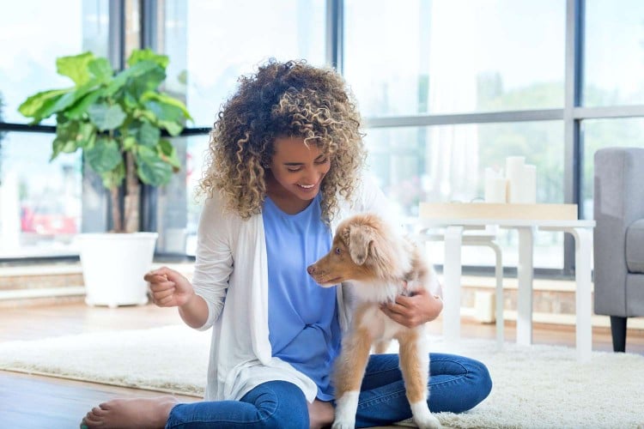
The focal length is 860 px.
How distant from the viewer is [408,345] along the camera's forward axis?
6.70 ft

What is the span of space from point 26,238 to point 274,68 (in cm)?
404

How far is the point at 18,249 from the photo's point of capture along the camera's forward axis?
5.57m

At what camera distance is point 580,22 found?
458 centimetres

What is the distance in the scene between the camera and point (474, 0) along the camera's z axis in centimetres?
488

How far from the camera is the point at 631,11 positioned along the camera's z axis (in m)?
4.45

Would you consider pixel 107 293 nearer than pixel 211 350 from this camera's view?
No

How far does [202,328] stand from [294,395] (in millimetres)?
305

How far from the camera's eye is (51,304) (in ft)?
18.1

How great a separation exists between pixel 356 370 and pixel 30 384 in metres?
1.36

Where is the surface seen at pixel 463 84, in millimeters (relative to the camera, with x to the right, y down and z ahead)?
(817, -753, 4961)

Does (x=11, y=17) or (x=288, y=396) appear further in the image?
(x=11, y=17)

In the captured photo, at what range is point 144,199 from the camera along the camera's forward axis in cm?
616

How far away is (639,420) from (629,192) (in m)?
1.50

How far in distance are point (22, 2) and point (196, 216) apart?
5.95 ft

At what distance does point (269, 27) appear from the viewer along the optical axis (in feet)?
18.6

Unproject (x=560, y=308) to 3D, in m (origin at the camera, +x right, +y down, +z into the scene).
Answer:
(1.24, 0.49, 4.48)

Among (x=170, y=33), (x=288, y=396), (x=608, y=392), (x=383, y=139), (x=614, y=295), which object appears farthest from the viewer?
(x=170, y=33)

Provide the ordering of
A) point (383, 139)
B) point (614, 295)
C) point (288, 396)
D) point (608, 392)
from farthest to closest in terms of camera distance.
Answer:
point (383, 139) → point (614, 295) → point (608, 392) → point (288, 396)

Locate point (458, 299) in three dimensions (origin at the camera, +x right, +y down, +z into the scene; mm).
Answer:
(530, 330, 3342)

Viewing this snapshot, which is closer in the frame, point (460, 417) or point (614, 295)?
point (460, 417)

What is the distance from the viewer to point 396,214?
7.27 ft

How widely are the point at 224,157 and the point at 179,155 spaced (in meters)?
4.08
